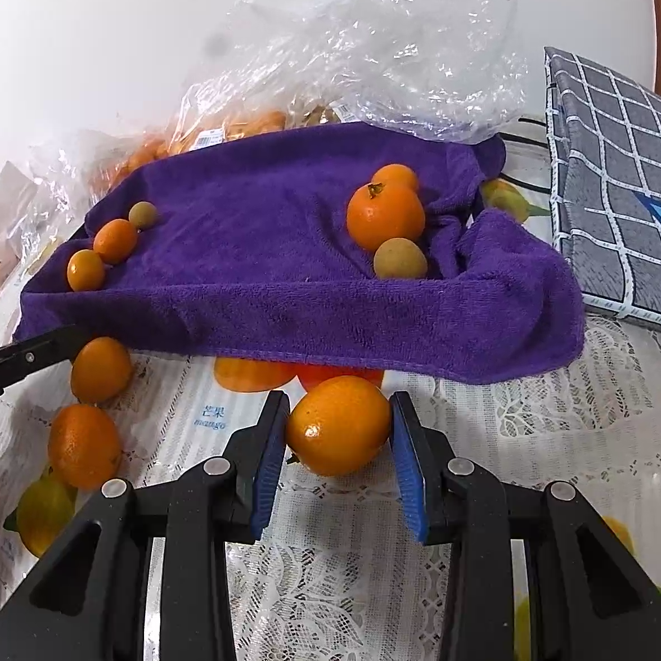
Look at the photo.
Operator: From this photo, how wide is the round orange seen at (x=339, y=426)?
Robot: 0.034 meters
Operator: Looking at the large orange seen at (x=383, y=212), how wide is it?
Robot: 0.041 meters
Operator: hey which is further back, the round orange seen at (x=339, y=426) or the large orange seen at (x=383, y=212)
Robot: The large orange
